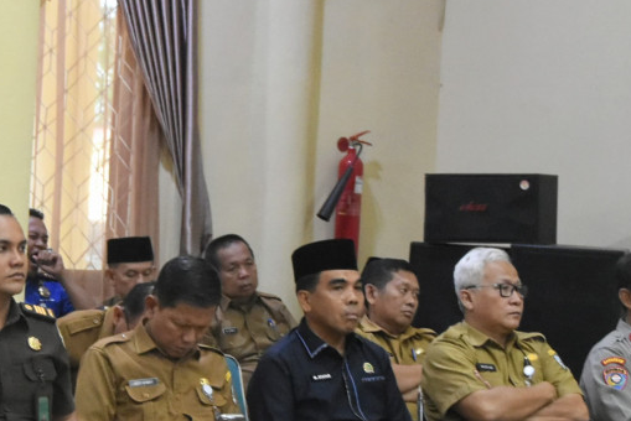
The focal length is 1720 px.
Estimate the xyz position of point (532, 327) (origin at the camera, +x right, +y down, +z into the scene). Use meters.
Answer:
(0.97, 0.53, 7.80)

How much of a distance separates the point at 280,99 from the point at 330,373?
3593mm

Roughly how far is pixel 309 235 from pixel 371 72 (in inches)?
39.3

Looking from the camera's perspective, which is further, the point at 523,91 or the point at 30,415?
the point at 523,91

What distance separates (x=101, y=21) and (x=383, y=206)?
6.30 ft

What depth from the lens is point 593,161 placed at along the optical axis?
879cm

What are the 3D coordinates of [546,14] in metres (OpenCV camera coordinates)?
(1.19, -1.02, 9.16)

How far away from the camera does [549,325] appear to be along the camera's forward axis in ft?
25.3

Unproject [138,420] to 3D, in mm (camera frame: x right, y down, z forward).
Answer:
(-533, 633, 5149)

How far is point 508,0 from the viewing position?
937 cm

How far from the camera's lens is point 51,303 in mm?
7458

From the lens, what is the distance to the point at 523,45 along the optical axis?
9.28 m

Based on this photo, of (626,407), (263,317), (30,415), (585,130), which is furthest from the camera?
(585,130)

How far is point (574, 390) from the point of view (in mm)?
5826

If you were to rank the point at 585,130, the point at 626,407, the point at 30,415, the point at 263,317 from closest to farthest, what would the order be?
the point at 30,415
the point at 626,407
the point at 263,317
the point at 585,130

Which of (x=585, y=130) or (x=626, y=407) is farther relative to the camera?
(x=585, y=130)

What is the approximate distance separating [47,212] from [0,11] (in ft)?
10.7

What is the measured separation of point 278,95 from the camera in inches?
352

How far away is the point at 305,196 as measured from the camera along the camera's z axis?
9.08m

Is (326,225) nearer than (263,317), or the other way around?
(263,317)

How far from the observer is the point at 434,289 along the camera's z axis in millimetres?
8073

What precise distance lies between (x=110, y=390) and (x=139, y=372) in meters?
0.11

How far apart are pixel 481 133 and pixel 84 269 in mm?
2339
